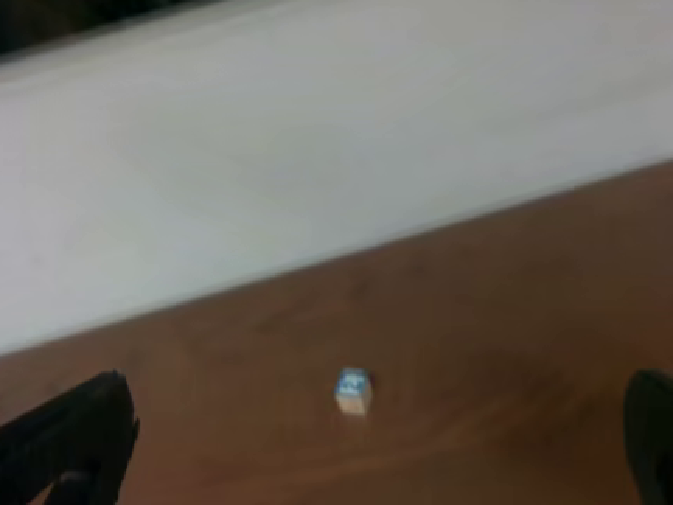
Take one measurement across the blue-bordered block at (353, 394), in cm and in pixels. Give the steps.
True span ≈ 4.8 cm
Edges: (353, 369), (353, 414)
Apparent span = 414 − 369 = 45 px
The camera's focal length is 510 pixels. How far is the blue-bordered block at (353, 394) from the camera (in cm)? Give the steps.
Distance from the camera = focal length × true span / apparent span = 510 × 4.8 / 45 = 54.4 cm
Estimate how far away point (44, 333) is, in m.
0.800
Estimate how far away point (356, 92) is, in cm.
67.7
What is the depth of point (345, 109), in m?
0.687
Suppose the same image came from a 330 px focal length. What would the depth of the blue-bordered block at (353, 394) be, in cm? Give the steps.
Distance from the camera = focal length × true span / apparent span = 330 × 4.8 / 45 = 35.2 cm
